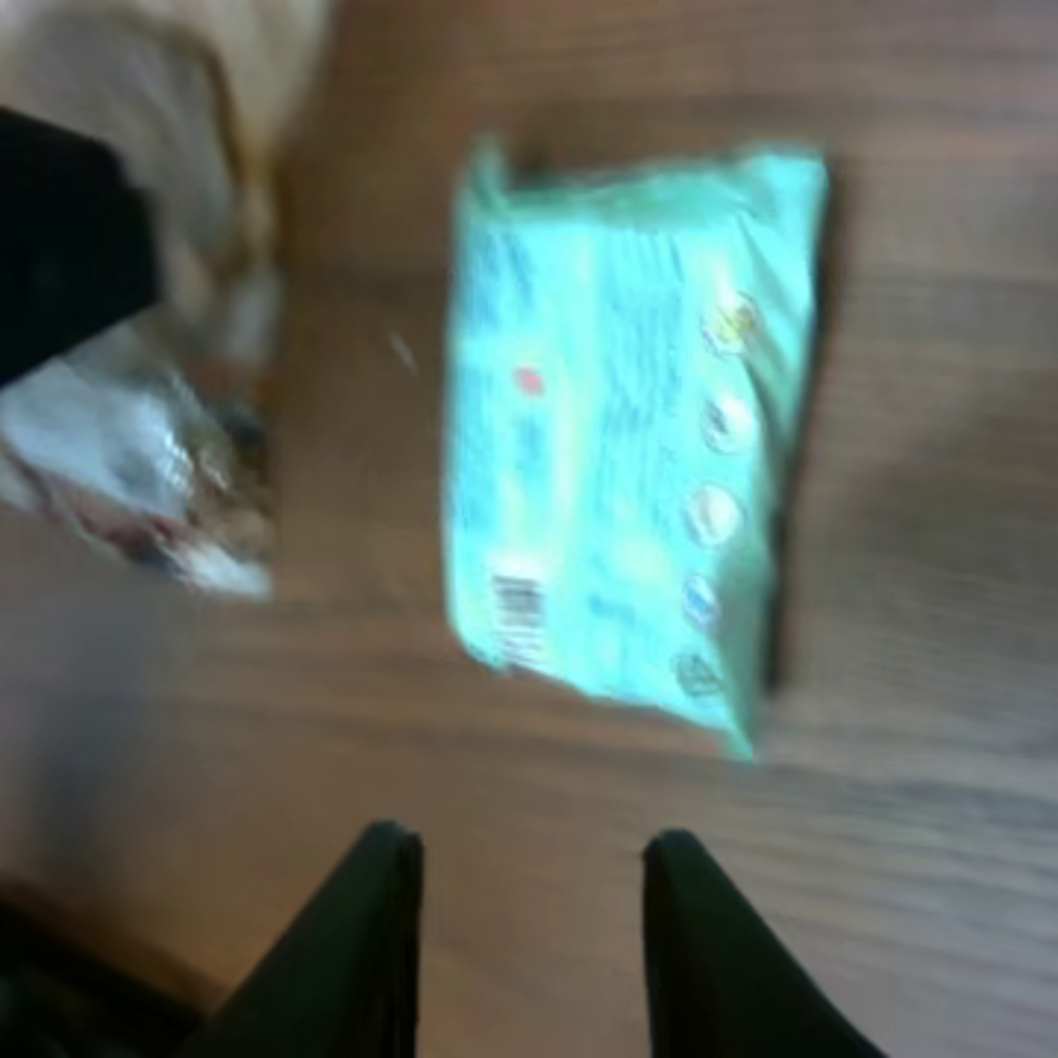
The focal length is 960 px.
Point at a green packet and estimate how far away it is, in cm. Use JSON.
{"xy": [633, 277], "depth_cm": 17.8}
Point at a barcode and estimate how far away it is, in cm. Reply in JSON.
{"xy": [515, 589], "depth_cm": 22.0}
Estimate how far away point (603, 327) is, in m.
0.186
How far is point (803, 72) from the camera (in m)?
0.182
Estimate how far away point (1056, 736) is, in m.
0.192
